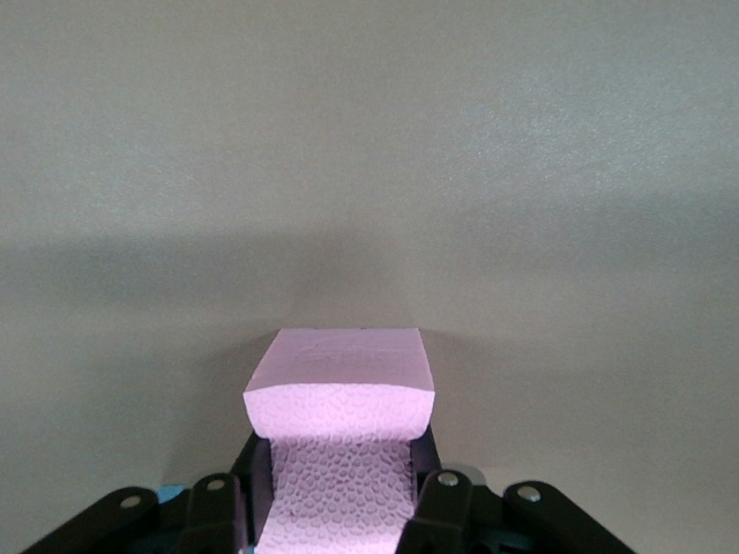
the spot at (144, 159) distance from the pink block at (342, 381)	12.9 cm
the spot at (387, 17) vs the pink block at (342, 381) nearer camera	The pink block at (342, 381)
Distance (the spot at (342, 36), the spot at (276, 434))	15.0 cm
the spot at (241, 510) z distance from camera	10.7 cm
